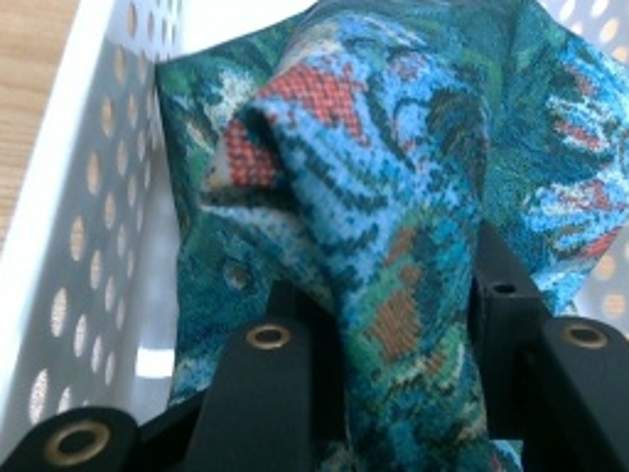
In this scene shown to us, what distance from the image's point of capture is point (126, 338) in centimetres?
14.6

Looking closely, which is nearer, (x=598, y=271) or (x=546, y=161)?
(x=546, y=161)

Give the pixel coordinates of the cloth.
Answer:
(409, 173)

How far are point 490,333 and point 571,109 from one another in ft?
0.212

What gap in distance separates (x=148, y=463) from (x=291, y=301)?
3.1 centimetres

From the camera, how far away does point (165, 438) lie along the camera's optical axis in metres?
0.068

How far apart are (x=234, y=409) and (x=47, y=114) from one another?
6.5 centimetres

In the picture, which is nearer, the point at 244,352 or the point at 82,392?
the point at 244,352

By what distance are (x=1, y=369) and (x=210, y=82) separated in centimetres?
7.6

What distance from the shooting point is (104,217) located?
115mm

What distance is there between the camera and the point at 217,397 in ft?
0.209

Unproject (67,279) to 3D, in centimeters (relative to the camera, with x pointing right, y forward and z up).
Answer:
(-4.3, 9.6, -0.8)

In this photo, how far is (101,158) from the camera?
11.0 cm

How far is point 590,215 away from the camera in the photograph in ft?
0.375

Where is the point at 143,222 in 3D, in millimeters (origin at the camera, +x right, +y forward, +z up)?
(-50, 158, 4)

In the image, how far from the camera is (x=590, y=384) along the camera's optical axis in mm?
62

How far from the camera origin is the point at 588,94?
11.6cm

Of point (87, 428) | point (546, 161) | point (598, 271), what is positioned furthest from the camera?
point (598, 271)
